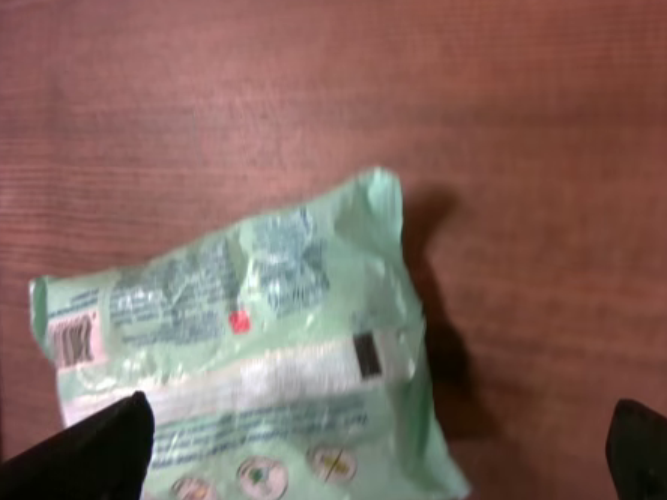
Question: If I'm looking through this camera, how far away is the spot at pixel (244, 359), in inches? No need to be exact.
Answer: 5 inches.

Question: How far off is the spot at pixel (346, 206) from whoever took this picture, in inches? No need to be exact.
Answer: 5 inches.

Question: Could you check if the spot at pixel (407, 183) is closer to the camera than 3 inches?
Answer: No.

